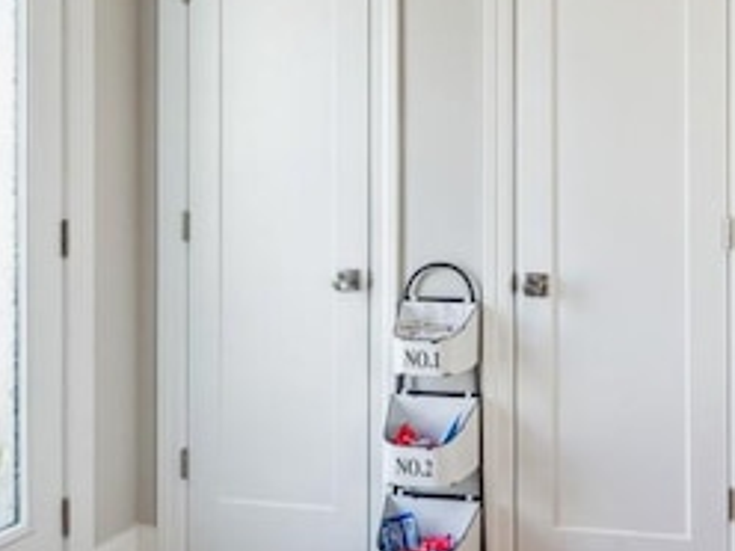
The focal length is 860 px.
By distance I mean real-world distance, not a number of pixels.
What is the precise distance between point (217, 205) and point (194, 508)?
3.27 ft

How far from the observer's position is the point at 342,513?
2895mm

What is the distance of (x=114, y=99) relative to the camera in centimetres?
297

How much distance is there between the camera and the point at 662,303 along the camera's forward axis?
241 cm

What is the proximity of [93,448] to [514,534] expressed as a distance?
1326 millimetres

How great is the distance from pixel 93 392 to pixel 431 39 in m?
1.50

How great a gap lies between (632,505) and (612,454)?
0.52 ft

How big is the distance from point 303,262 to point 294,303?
0.14 metres

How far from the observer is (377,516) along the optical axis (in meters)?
2.85

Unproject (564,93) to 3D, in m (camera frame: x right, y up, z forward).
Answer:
(0.59, 0.54, 2.47)

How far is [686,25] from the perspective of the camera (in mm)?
2305

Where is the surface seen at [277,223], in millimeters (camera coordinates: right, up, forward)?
(-260, 176, 2903)

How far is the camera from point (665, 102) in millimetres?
2354

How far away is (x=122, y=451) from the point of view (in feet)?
10.2

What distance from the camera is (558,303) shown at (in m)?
2.54

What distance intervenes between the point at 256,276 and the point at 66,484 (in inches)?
31.8

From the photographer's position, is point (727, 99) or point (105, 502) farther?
point (105, 502)

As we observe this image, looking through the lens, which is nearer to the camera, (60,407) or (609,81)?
(609,81)

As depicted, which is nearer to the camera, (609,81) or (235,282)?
(609,81)

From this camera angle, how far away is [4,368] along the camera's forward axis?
8.98 ft

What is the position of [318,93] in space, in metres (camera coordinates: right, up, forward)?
(-0.13, 0.58, 2.81)
